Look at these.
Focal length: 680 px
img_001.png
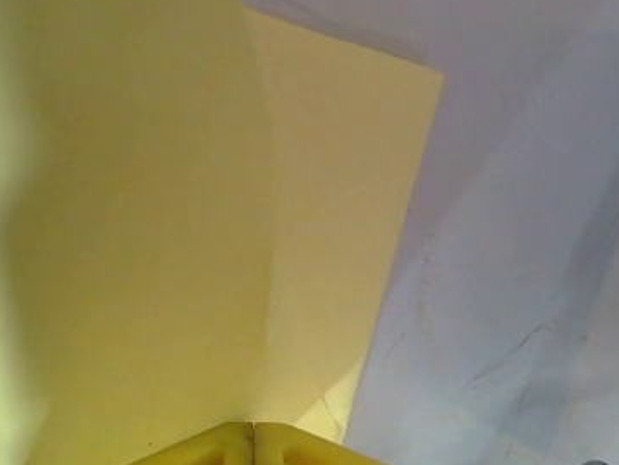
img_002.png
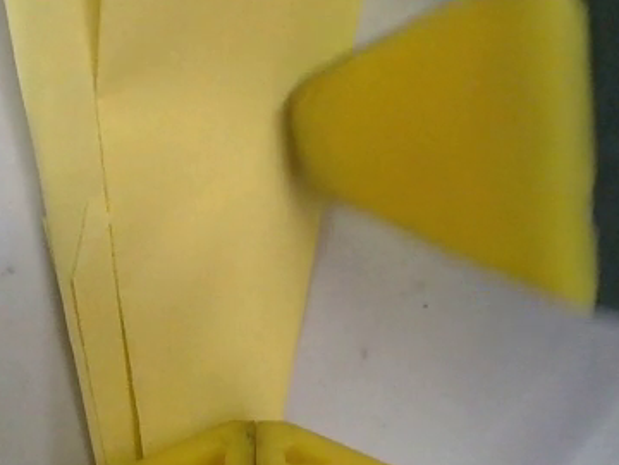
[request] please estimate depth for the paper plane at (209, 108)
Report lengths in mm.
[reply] ~83 millimeters
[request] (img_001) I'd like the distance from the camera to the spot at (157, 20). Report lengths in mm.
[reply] ~64 millimeters
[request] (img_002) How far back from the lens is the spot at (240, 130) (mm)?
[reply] ~87 millimeters
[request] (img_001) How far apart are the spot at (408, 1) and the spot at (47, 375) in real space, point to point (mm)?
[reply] ~68 millimeters
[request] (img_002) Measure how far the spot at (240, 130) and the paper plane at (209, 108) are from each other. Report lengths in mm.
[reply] ~5 millimeters
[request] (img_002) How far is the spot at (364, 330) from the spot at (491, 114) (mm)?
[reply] ~48 millimeters
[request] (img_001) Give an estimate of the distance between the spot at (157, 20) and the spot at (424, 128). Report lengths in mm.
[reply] ~54 millimeters
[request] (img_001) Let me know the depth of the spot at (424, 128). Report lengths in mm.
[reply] ~107 millimeters
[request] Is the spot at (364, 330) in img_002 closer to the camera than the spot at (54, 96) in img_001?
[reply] no
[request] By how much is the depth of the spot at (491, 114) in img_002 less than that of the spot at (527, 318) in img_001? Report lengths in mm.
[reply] 97 millimeters
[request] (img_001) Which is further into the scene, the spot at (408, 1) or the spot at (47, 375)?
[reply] the spot at (408, 1)
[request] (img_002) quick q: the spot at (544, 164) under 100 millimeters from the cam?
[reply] yes
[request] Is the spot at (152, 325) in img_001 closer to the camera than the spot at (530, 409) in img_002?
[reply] yes
